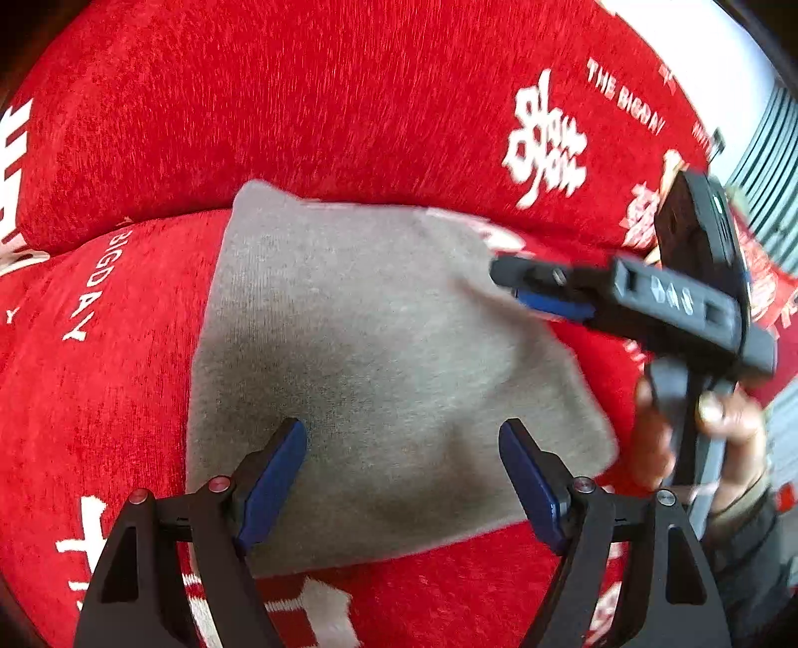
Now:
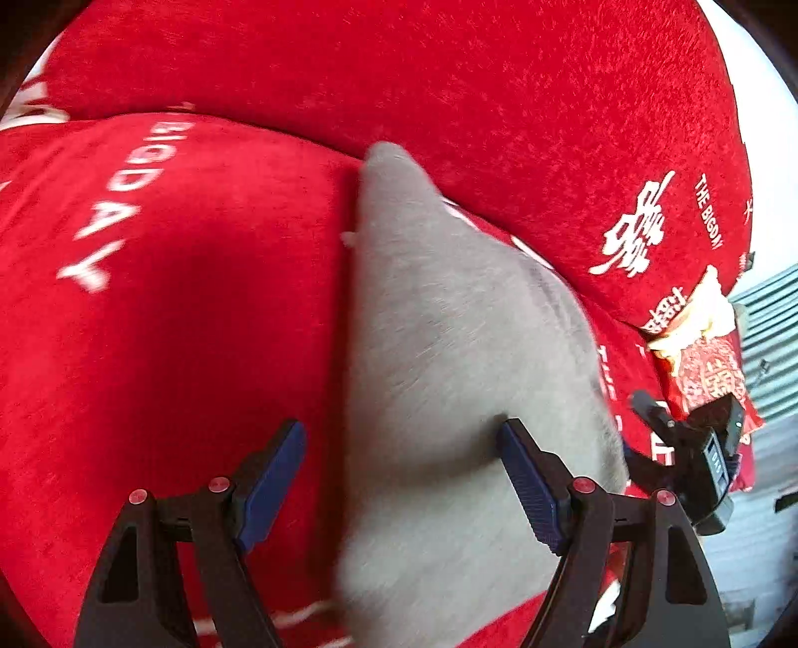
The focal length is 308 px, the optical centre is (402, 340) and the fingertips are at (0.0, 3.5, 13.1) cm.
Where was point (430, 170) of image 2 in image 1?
[305, 188]
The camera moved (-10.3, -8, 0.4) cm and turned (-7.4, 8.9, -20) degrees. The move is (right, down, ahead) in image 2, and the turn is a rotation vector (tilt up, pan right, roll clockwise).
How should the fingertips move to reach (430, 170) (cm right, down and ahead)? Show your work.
Match in image 1: (305, 188)
Lens distortion: too large to triangulate
Estimated depth ≈ 25.4 cm
Right of the camera ≈ 2.7 cm
Down from the camera ≈ -15.8 cm
From the fingertips = (right, down, depth) − fingertips = (2.7, -15.8, 25.4) − (0.0, 3.5, 13.1) = (2.7, -19.3, 12.3) cm
Would closing now pinch that exact spot? no
